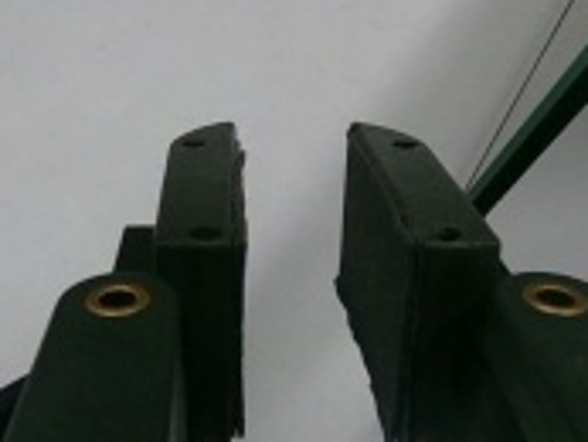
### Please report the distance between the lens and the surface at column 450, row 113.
19.9 centimeters

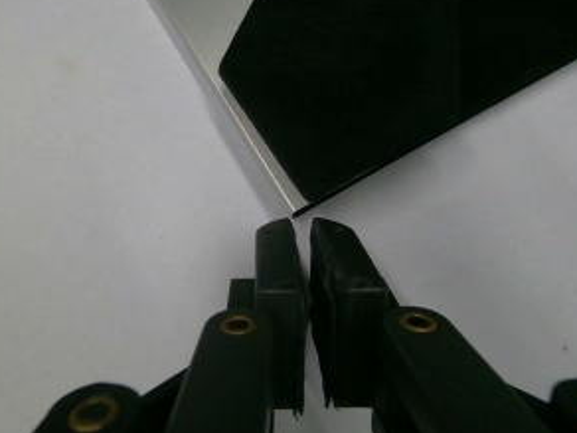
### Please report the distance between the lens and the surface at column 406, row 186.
12.9 centimeters

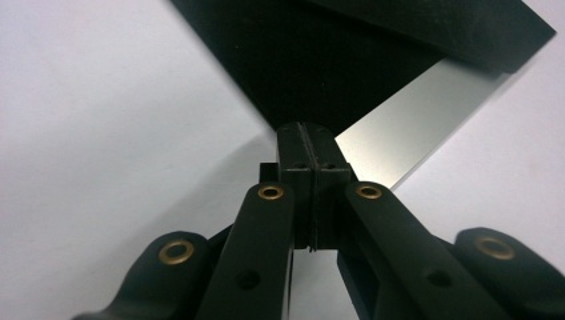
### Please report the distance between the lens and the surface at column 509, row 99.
15.9 centimeters

